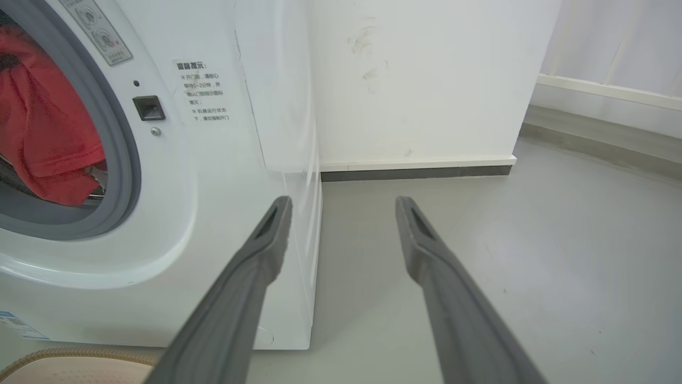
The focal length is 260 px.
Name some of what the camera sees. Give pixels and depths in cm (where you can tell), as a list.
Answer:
- machine (224, 175): 25.7 cm
- clothes (48, 139)
- white wall (426, 80): 78.0 cm
- dark baseboard (416, 173): 96.1 cm

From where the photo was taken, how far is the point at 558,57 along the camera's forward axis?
3.930 ft

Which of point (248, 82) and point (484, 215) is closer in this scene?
point (248, 82)

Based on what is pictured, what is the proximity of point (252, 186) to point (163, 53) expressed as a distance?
0.13 metres

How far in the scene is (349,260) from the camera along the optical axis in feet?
2.28

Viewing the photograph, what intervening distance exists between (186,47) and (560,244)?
2.961 feet

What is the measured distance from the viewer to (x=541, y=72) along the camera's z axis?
4.095 ft

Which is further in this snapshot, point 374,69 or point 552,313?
point 374,69

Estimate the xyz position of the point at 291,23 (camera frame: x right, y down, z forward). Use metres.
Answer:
(-0.077, -0.266, 0.417)

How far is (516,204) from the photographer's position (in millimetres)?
833

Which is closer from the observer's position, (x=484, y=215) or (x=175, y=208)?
(x=175, y=208)

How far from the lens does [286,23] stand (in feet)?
1.22

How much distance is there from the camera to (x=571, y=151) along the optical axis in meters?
1.09

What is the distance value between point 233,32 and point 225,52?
0.050ft

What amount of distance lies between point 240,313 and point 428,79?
2.783ft

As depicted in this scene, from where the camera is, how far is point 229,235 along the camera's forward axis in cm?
30.6

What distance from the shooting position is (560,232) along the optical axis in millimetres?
724

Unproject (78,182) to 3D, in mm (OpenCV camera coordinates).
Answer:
(-342, -9, 330)
